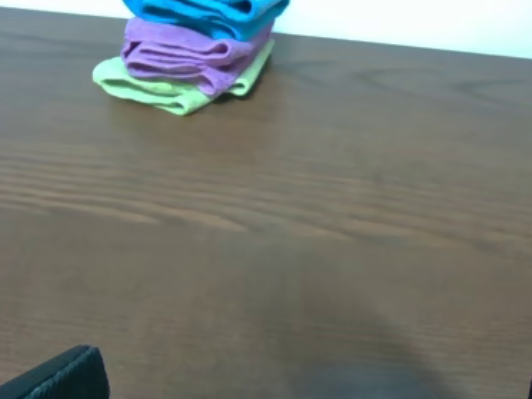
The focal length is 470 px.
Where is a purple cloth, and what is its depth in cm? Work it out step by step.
Location: (166, 52)
Edges: (122, 54), (250, 61)
Span in the image = sqrt((250 - 122)^2 + (61 - 54)^2) = 128 px
True span: about 11.7 cm
Depth = focal length * true span / span in the image = 470 * 11.7 / 128 = 43.0 cm
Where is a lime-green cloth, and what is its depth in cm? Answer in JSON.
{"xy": [176, 97], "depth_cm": 41.9}
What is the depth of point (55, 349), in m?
0.246
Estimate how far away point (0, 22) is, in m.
0.535
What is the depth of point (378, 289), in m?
0.297
